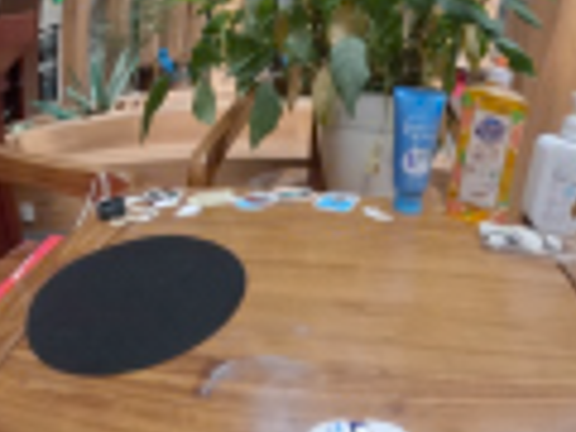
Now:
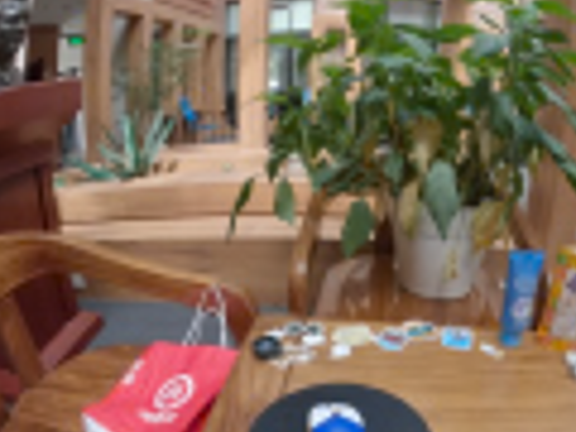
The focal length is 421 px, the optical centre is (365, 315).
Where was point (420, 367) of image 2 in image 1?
[274, 224]
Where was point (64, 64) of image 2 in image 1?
[46, 21]
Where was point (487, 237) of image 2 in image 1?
hidden
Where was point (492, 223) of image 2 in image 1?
hidden
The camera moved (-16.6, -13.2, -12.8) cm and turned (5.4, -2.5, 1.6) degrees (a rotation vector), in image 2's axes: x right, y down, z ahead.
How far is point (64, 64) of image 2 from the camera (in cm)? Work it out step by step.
In image 1: (46, 21)
Lens distortion: too large to triangulate
Estimated depth ≈ 453.2 cm
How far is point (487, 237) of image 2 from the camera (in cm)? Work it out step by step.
In image 1: hidden, so can't triangulate
Estimated depth ≈ 99.5 cm
